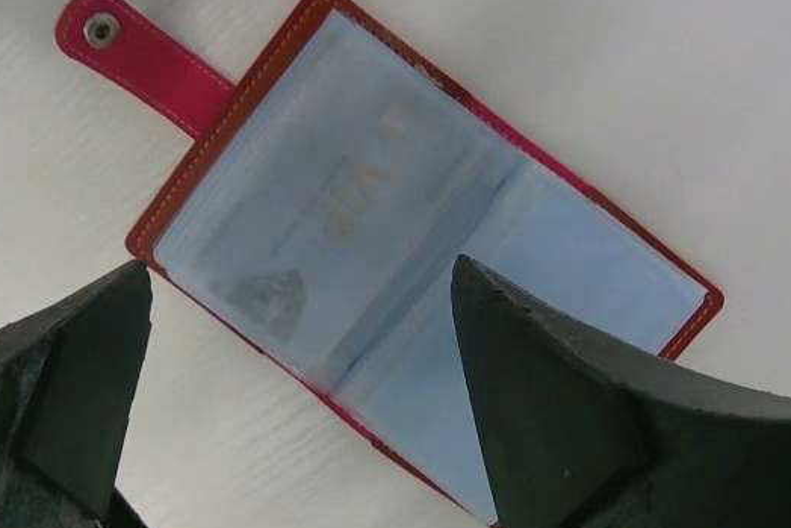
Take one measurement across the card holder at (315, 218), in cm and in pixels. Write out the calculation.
Real size ≈ 10.1 cm
Opposite edges: (322, 397), (523, 138)
Size in the image = √((523 − 322)² + (397 − 138)²) = 328 px
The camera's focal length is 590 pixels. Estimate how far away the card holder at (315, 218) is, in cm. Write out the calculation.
Depth = focal length × real size ÷ size in the image = 590 × 10.1 ÷ 328 = 18.2 cm
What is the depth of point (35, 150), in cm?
19.2
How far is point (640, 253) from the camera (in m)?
0.172
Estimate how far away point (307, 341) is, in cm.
18.2
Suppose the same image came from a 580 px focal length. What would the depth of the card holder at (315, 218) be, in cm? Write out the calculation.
Depth = focal length × real size ÷ size in the image = 580 × 10.1 ÷ 328 = 17.9 cm
